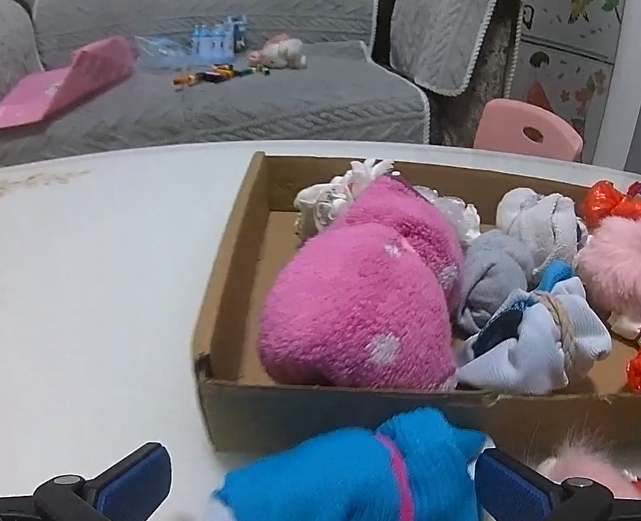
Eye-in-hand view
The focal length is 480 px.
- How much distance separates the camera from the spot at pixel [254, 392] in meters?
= 0.160
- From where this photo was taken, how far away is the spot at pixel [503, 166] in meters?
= 0.516
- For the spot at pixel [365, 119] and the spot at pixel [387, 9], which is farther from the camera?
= spot at pixel [387, 9]
